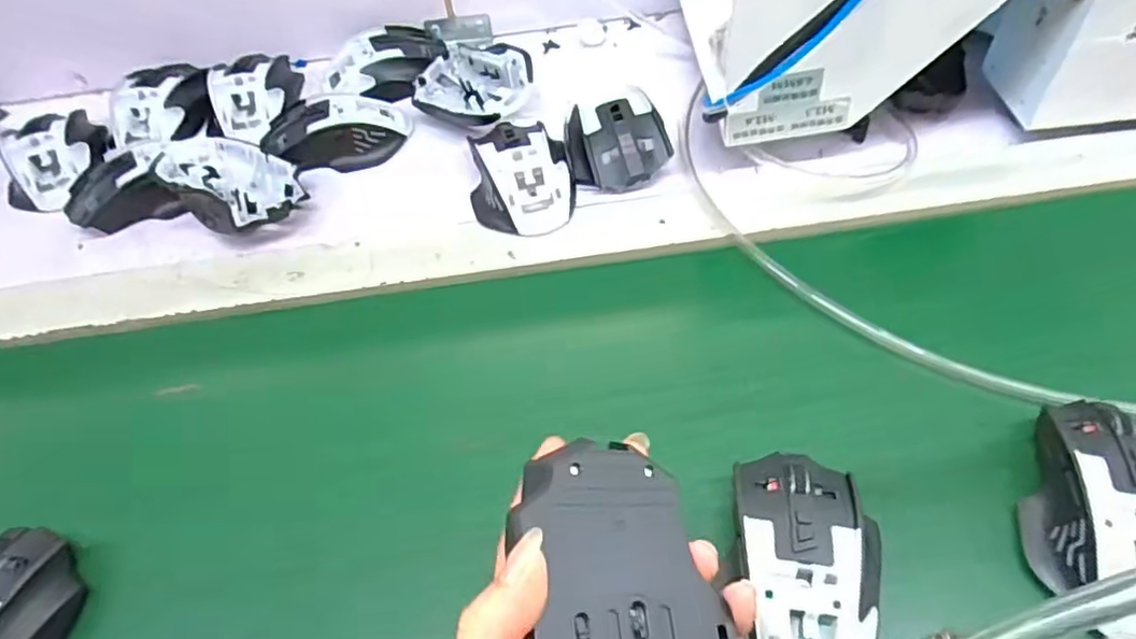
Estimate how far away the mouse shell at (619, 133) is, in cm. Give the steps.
Edge pixels: (563, 139), (670, 139)
True size ≈ 7.8 cm
Size in the image = 670 − 563 = 107 px
Focal length ≈ 690 px
Distance from the camera = focal length × true size ÷ size in the image = 690 × 7.8 ÷ 107 = 50.3 cm
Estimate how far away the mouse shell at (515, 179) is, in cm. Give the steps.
Edge pixels: (527, 124), (527, 237)
True size ≈ 8.1 cm
Size in the image = 237 − 124 = 113 px
Distance from the camera = focal length × true size ÷ size in the image = 690 × 8.1 ÷ 113 = 49.5 cm
